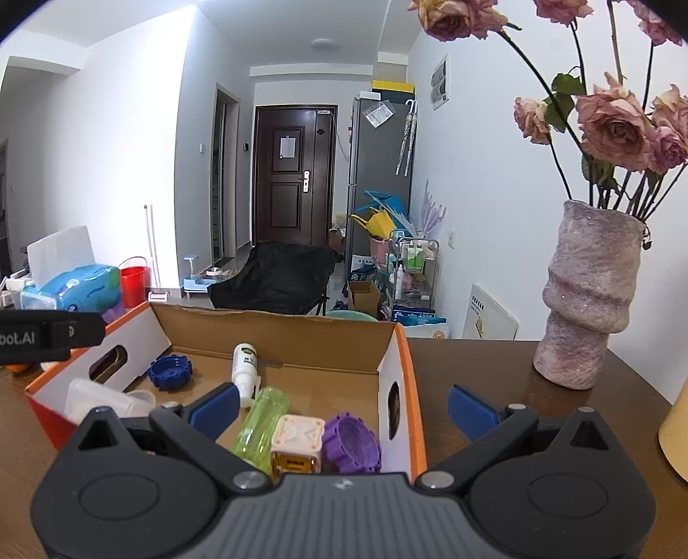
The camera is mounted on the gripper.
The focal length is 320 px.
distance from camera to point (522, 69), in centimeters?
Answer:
75.9 centimeters
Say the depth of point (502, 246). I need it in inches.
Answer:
42.8 inches
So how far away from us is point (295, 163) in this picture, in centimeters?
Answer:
414.2 centimeters
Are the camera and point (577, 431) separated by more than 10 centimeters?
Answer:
No
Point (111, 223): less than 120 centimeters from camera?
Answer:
No
